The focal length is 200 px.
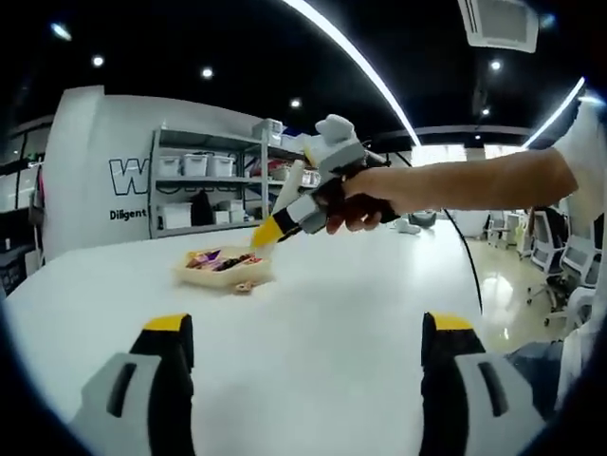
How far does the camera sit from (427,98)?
2.708 metres

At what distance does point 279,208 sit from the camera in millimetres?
255

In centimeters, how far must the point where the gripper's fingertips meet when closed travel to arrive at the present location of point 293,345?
6.8

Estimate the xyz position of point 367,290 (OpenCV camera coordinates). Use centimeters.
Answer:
(8.9, 9.1, 27.7)

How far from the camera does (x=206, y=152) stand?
2.409 metres

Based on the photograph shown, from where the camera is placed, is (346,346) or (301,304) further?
(301,304)

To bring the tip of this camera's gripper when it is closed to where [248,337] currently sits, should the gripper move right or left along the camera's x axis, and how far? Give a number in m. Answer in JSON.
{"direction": "left", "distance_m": 0.055}

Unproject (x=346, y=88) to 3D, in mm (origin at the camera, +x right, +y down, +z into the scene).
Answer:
(681, -2415, 2805)

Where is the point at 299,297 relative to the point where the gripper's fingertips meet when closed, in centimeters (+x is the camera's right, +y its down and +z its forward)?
(-0.9, 4.5, 14.1)

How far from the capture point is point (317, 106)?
342.8 centimetres

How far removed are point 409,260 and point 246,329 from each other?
0.376 m

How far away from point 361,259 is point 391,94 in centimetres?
305.4

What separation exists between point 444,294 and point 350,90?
3681 mm

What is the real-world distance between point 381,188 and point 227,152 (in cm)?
305.3

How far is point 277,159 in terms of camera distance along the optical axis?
341.0 cm

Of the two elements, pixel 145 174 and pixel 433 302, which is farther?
pixel 145 174

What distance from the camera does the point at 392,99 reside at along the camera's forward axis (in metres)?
2.484

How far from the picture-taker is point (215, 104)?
2.444 m

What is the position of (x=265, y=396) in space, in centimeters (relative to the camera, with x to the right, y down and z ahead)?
(-2.9, 11.4, 9.8)

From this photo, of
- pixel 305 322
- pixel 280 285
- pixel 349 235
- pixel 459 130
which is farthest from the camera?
pixel 459 130

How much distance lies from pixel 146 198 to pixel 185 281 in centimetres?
240.6

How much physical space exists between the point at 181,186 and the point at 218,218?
66.8 cm

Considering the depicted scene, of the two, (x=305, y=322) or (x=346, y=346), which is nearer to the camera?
(x=346, y=346)

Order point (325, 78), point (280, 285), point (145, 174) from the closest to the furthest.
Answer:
point (280, 285) < point (145, 174) < point (325, 78)

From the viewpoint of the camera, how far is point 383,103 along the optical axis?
3173mm

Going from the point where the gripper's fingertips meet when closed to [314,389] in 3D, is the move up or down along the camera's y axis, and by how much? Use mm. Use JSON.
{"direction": "down", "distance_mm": 61}

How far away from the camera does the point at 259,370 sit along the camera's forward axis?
4.89 inches
